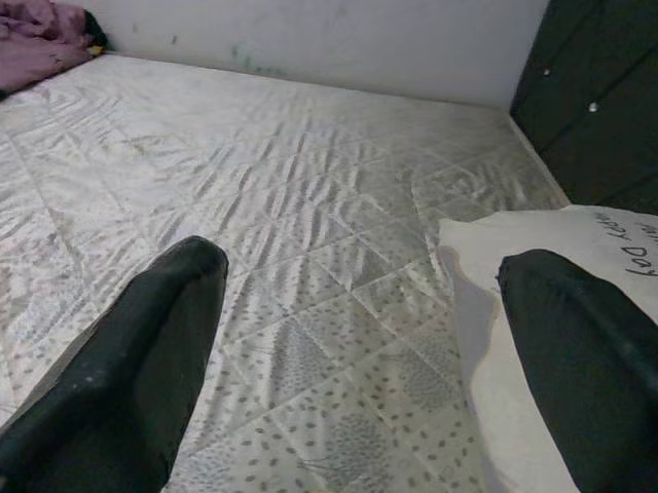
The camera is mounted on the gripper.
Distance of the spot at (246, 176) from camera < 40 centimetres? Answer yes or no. no
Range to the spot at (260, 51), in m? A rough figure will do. 1.23 metres
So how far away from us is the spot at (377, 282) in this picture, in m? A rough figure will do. 0.60 metres
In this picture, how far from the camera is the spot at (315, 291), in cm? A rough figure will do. 57 centimetres
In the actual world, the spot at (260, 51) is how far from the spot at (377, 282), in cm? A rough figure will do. 92 centimetres
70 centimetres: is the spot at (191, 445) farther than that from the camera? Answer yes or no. no
